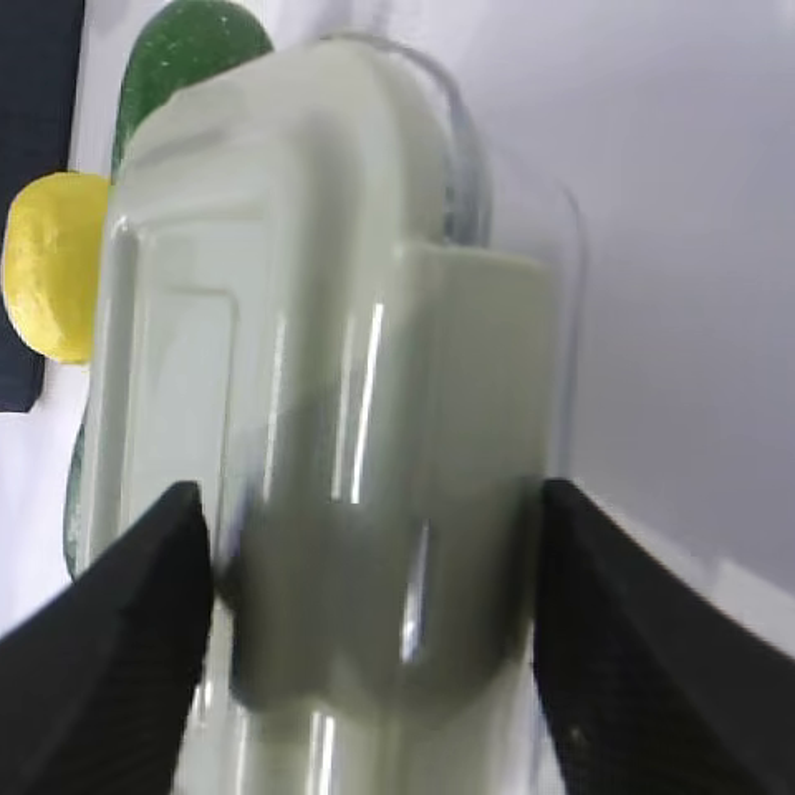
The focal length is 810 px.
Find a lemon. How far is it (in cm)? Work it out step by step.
Pixel: (50, 260)
Edge pixels: (41, 353), (61, 173)
Span in pixels = √((61 − 41)² + (353 − 173)²) = 181 px
Real span ≈ 6.3 cm
Depth = focal length × real span ÷ span in pixels = 810 × 6.3 ÷ 181 = 28.2 cm
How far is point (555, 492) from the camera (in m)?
0.111
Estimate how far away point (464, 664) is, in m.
0.095
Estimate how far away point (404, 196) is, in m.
0.091
